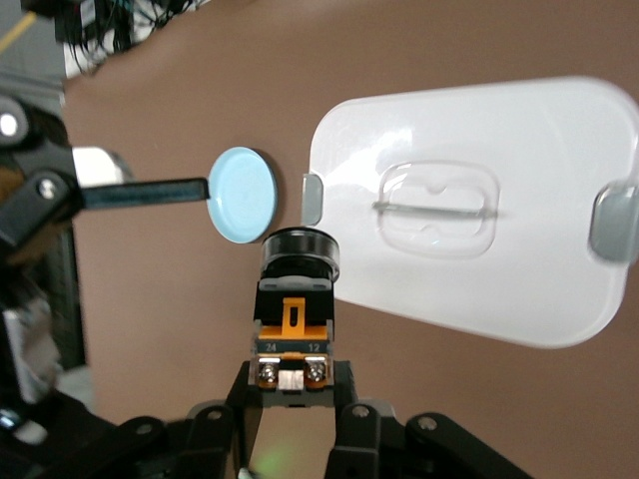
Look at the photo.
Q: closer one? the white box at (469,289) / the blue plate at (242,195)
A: Should be the white box.
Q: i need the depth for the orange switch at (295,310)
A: Its depth is about 14.6 centimetres.
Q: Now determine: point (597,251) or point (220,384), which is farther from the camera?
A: That would be point (220,384).
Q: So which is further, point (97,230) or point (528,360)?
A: That would be point (97,230).
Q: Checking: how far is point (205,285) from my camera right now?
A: The camera is 84.9 centimetres from point (205,285).
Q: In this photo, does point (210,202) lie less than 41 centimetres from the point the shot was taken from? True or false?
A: False
